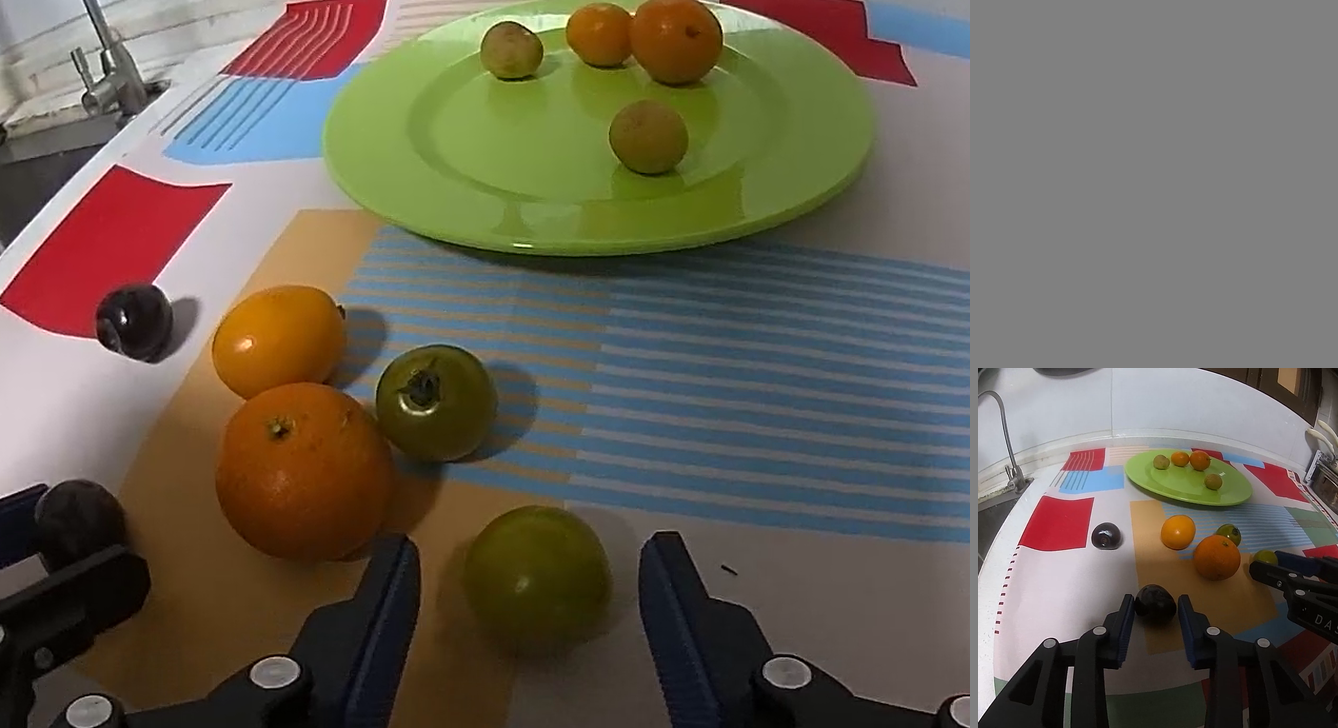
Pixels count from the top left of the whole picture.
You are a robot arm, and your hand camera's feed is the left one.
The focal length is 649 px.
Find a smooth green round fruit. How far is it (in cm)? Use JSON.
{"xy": [538, 575], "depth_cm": 11.2}
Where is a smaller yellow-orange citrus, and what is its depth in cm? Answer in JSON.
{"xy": [277, 341], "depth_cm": 15.5}
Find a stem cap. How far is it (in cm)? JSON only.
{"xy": [425, 385], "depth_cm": 13.8}
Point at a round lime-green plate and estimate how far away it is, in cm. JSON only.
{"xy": [414, 157], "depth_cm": 22.6}
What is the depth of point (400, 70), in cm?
27.0
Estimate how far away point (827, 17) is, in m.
0.290
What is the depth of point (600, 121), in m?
0.241
